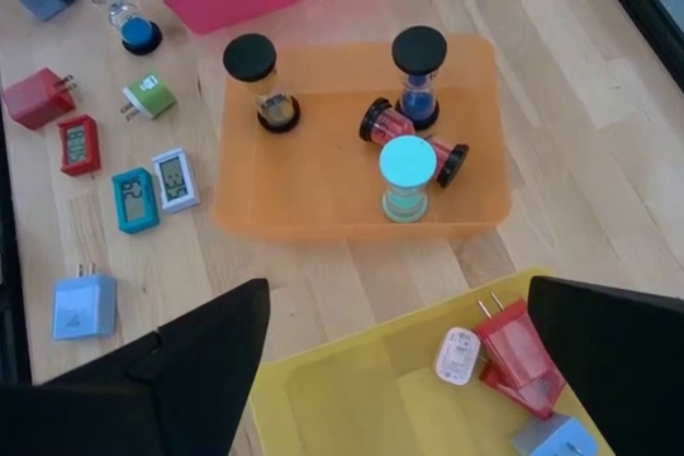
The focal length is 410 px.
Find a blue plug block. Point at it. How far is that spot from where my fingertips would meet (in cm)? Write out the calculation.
Where the fingertips would meet: at (404, 295), depth: about 10.9 cm
Blue plug block: at (84, 309), depth: about 37.9 cm
Forward = object depth - fingertip depth = 37.9 - 10.9 = 27.0 cm
Right of the fingertips: about -27.1 cm
Down from the fingertips: about 6.0 cm
Straight-line distance = sqrt(forward^2 + right^2 + down^2) = sqrt(27.0^2 + (-27.1)^2 + 6.0^2) = 38.7 cm
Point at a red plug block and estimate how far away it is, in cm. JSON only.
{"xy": [39, 100], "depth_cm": 45.0}
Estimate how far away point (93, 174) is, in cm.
44.9
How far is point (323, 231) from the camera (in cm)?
37.4
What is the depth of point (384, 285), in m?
0.392
